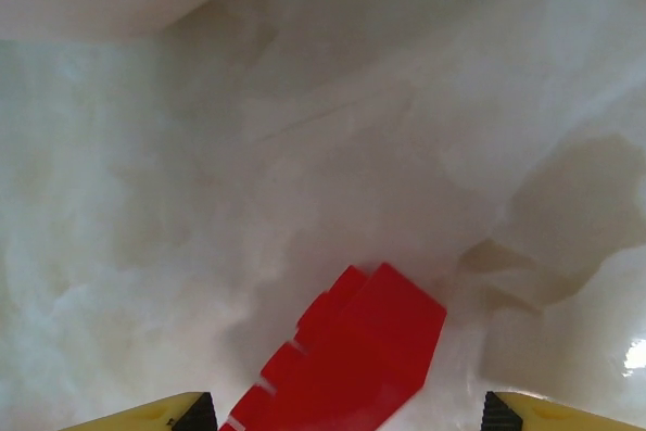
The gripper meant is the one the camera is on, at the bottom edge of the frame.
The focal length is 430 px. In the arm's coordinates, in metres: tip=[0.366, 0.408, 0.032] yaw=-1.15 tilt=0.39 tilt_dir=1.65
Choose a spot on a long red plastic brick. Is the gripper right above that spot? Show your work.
Long red plastic brick: pixel (337, 421)
Spot straight below the gripper: (350, 413)
Offset right in the image ≈ 0.001 m
Offset up in the image ≈ 0.007 m
Image right, in the arm's axes = (cos(yaw), sin(yaw)) = (cos(-1.15), sin(-1.15)) = (0.408, -0.913)
Image up, in the arm's axes = (-sin(yaw), cos(yaw)) = (0.913, 0.408)
Move = offset right × image right + offset up × image up = 0.001 × (0.408, -0.913) + 0.007 × (0.913, 0.408) = (0.007, 0.002) m
New position = tip + move = (0.366, 0.408) + (0.007, 0.002) = (0.373, 0.410) m
Distance to move = √(0.007² + 0.002²) = 0.007 m
Lined up (within 0.02 m)? 0.007 < 0.02, so yes
